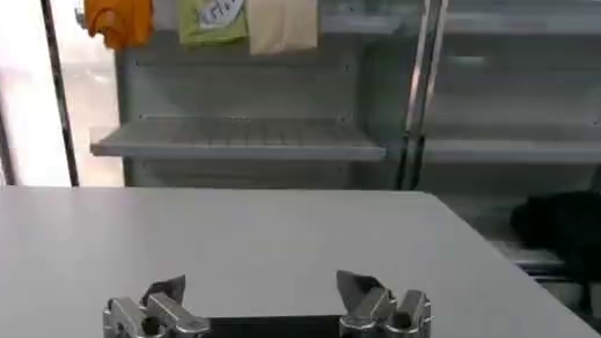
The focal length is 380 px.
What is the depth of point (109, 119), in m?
1.736
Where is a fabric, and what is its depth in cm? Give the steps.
Pixel: (281, 10)
Edges: (248, 24), (317, 19)
Span in pixels = √((317 − 248)² + (24 − 19)²) = 69 px
True span ≈ 19.0 cm
Distance from the camera = focal length × true span / span in pixels = 380 × 19.0 / 69 = 104.6 cm
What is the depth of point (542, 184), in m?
1.552
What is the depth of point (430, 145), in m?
1.194
